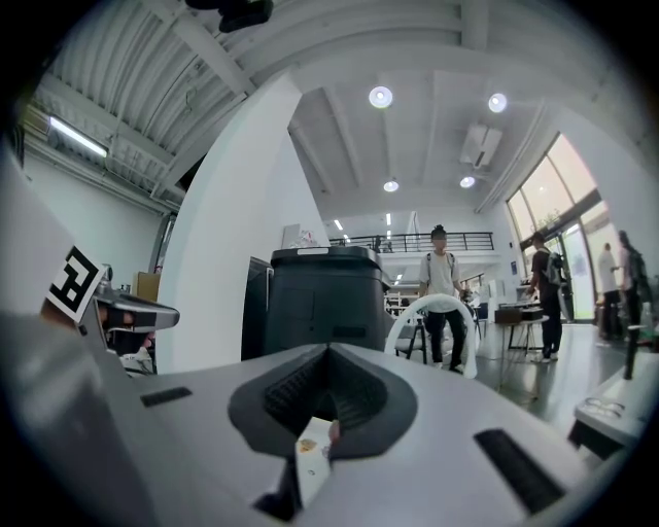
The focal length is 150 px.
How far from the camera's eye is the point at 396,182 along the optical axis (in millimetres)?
5284

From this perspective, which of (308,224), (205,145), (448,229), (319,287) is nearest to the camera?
(319,287)

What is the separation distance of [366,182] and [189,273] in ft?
21.426

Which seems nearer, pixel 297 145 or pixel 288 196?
pixel 288 196

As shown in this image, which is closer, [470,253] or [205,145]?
[205,145]

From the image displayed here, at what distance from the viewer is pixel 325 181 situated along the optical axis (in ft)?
18.906

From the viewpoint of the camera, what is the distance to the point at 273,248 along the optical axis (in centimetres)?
198.7

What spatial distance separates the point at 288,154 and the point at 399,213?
4.848 meters

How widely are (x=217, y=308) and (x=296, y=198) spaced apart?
8.375 feet

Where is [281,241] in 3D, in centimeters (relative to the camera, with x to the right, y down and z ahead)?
(-70.7, -34.6, 217.3)

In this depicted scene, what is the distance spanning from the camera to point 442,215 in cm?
509.9

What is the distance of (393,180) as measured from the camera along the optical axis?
5.289 metres

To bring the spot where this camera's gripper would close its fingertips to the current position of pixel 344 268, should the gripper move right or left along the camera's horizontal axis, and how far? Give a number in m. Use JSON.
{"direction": "right", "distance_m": 0.062}

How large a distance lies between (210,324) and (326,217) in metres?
6.535

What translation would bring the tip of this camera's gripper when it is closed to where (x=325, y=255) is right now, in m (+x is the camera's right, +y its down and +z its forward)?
(-0.010, -0.089, 0.474)

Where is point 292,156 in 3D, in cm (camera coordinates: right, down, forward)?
(-68.6, -198.0, 245.9)

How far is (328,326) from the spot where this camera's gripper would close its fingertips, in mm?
496

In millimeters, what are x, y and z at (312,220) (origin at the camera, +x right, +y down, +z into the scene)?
(-381, -943, 3199)

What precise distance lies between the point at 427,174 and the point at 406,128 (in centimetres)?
197.2

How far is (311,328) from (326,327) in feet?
0.207

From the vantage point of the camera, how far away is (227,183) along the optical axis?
0.426 metres

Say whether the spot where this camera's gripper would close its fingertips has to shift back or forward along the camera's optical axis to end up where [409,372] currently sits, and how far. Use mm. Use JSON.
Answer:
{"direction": "back", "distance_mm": 44}

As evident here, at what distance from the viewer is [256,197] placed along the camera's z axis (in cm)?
56.5

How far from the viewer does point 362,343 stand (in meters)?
0.533

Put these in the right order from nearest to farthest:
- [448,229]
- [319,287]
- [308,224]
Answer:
[319,287] < [308,224] < [448,229]

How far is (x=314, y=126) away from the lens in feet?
12.352

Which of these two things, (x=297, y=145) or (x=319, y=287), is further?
(x=297, y=145)
